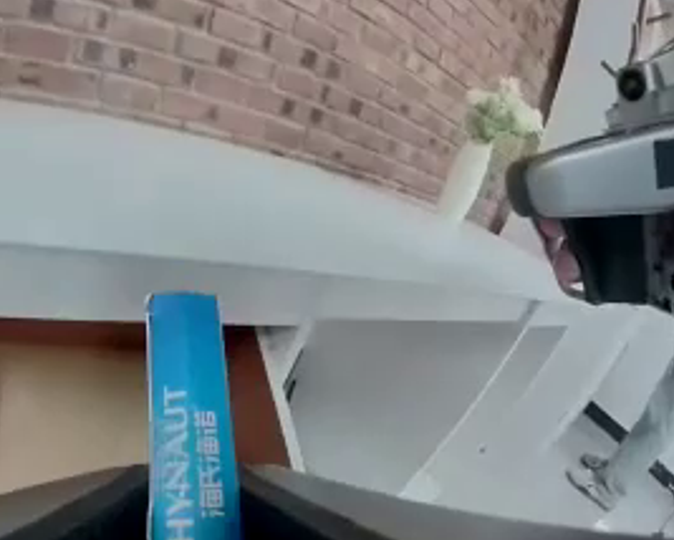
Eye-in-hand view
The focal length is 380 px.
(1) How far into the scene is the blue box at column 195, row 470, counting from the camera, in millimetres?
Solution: Roughly 88 millimetres.
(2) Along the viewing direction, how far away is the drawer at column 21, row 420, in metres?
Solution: About 0.239 metres.
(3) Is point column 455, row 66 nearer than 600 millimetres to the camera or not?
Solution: No.
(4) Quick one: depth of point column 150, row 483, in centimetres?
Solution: 8.3 centimetres.
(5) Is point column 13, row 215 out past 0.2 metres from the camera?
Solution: No.
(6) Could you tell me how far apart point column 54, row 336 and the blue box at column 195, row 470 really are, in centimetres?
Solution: Just about 31.3 centimetres.
